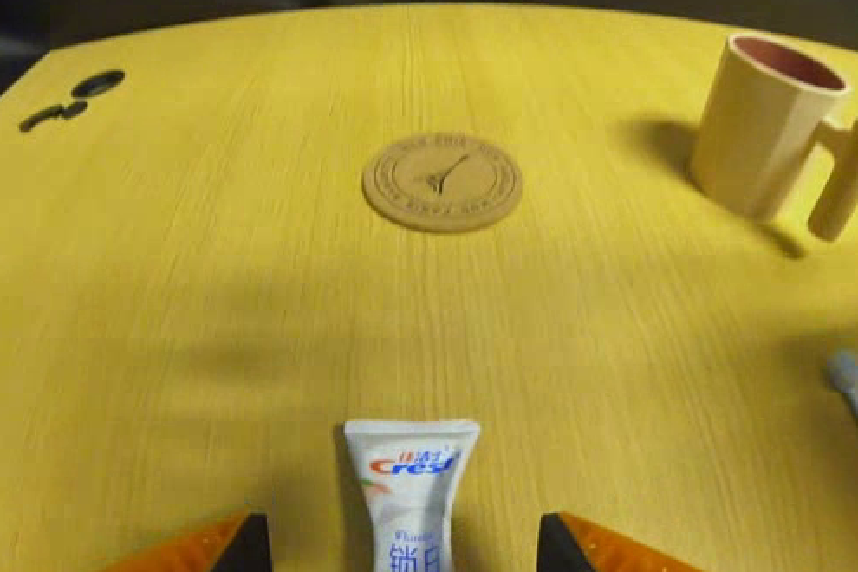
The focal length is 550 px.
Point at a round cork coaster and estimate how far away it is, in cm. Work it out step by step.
Position in the image: (437, 175)
Edge pixels: (363, 182), (520, 182)
Size in pixels = 520 − 363 = 157 px
Physical size ≈ 9.0 cm
Distance = focal length × physical size / size in pixels = 550 × 9.0 / 157 = 31.5 cm
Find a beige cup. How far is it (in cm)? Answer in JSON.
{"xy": [777, 92], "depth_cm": 22.9}
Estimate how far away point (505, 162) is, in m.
0.324
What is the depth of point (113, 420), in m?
0.205
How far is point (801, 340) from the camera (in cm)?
23.3
